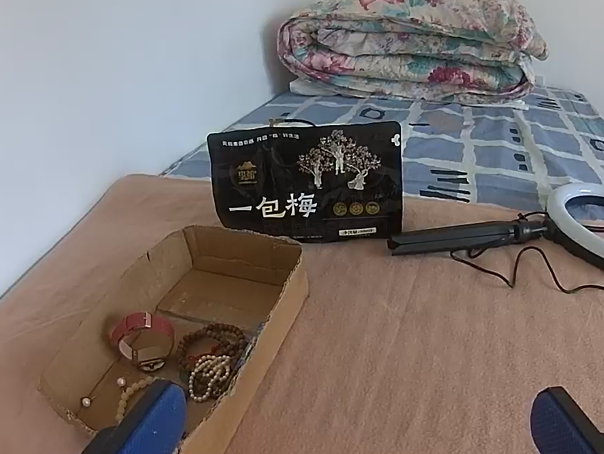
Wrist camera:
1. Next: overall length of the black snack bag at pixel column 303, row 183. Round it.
roughly 0.23 m
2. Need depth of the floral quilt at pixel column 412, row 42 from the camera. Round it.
roughly 1.01 m
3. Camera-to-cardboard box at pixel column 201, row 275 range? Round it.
roughly 0.48 m
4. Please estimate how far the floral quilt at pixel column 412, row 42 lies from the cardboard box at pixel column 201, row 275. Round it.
roughly 0.88 m
